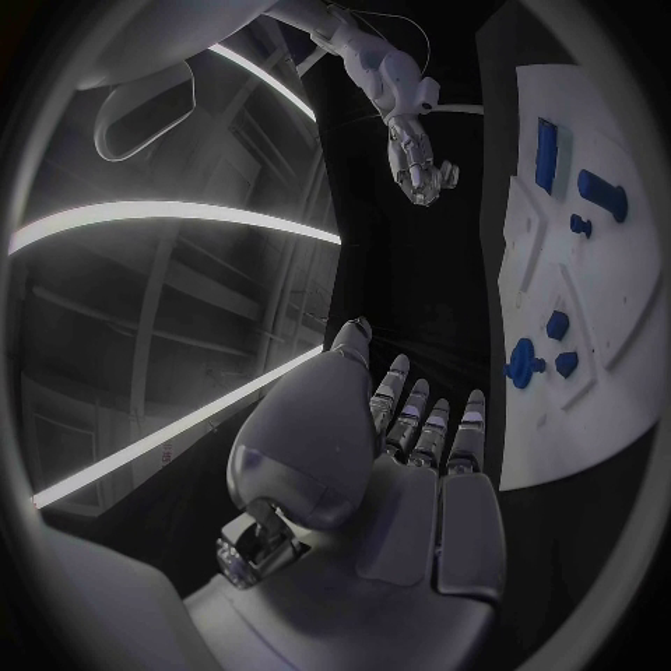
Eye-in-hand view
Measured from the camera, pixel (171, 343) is 5.3ft away.
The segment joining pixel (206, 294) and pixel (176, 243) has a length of 1.8ft.
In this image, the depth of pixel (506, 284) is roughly 0.9ft.
